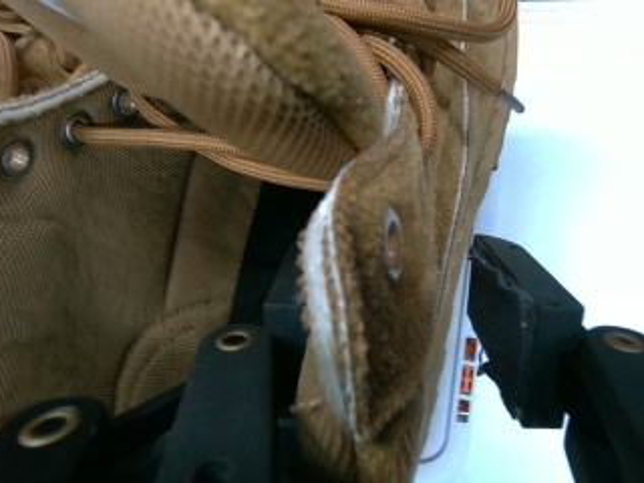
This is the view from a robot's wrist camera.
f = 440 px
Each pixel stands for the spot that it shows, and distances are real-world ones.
1. Tell me how far it is between the spot at x=540, y=216 and the spot at x=149, y=419. Answer in a sentence.
They're about 0.332 metres apart.
2. Would you say the spot at x=149, y=419 sits under 0.05 metres away from the camera? True or false?
false
3. Is the spot at x=548, y=147 in excess of 0.8 metres from the lens? True or false?
false
